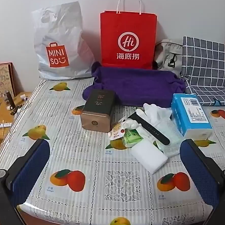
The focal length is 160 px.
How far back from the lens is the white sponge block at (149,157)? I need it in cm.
33.7 cm.
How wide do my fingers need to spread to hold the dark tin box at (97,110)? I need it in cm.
I'd estimate 8.1 cm.
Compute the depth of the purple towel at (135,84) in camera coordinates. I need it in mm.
633 mm or so.
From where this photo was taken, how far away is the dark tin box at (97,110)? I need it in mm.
Close to 417 mm.
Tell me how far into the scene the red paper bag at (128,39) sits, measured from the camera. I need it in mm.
Looks like 608 mm.
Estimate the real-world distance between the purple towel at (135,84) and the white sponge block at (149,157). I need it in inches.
roughly 13.8 in
